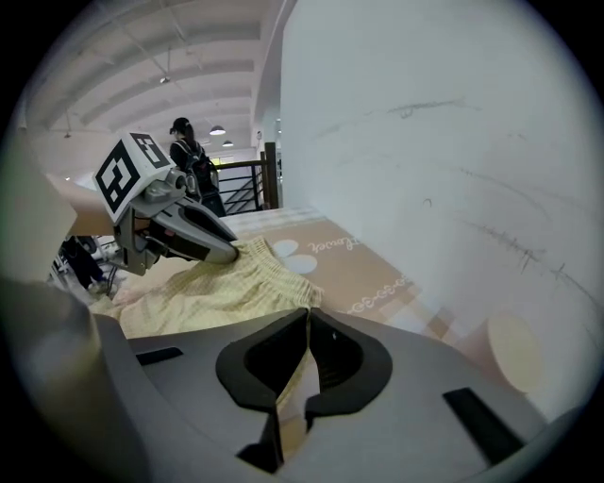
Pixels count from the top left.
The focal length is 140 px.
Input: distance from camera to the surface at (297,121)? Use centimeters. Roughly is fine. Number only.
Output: 58
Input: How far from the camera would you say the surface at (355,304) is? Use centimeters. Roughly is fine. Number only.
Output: 19
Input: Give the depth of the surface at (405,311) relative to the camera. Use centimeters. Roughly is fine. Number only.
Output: 17
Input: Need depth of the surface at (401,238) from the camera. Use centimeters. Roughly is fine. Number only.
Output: 24
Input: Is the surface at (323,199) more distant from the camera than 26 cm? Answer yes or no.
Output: yes
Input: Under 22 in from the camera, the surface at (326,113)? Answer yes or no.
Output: yes
